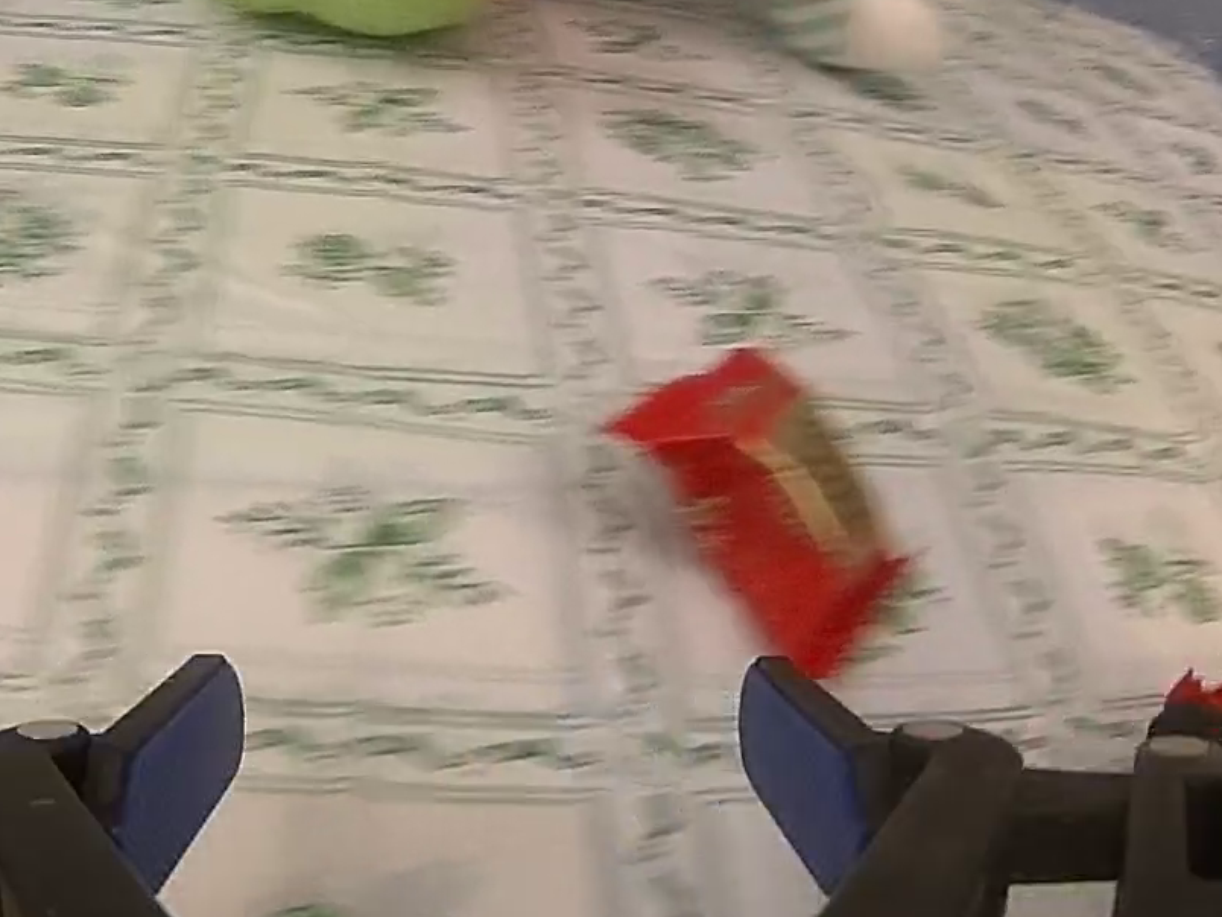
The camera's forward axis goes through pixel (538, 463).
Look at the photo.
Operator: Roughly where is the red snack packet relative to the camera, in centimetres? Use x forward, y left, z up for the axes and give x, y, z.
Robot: (22.3, -5.3, -2.0)
